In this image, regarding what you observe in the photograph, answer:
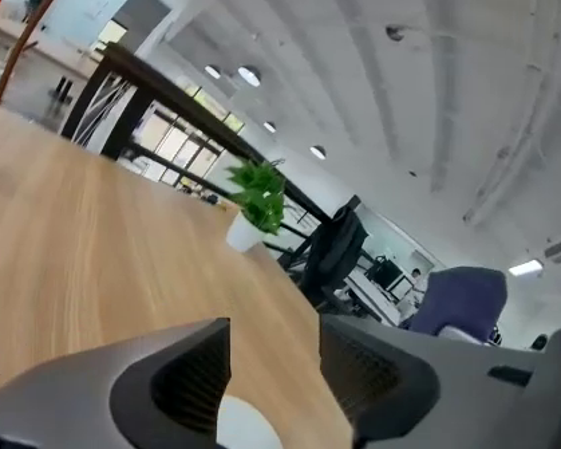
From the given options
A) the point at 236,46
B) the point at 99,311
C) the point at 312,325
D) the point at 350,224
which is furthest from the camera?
the point at 236,46

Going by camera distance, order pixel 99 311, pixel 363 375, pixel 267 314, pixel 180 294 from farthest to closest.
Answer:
pixel 267 314 > pixel 180 294 > pixel 99 311 > pixel 363 375

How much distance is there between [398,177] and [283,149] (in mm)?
3839

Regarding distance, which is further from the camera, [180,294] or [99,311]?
[180,294]

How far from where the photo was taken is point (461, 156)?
2.716 metres

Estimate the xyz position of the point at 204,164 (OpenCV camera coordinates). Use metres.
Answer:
(-2.373, -1.879, 5.933)

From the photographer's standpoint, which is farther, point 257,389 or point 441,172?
point 441,172

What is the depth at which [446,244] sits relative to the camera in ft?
13.167

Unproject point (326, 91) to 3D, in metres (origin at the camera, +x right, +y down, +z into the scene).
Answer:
(1.065, -3.079, 4.150)

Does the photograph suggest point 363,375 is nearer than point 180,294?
Yes

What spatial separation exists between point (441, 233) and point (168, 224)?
551.2 centimetres

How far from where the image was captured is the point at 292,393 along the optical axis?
0.904ft

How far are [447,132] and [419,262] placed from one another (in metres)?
3.277

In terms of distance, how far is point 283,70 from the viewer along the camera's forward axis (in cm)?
429.8

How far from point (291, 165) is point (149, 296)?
6545 millimetres

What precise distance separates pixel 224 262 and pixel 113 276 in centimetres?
26.6

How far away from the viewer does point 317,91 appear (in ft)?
14.244

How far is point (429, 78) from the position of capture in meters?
2.080

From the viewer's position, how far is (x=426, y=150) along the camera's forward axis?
3.449 m

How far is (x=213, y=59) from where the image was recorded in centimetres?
450.5

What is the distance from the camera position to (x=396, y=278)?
3115mm

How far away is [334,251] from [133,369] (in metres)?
1.291

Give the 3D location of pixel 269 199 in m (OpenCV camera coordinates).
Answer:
(-0.028, -0.066, 0.520)
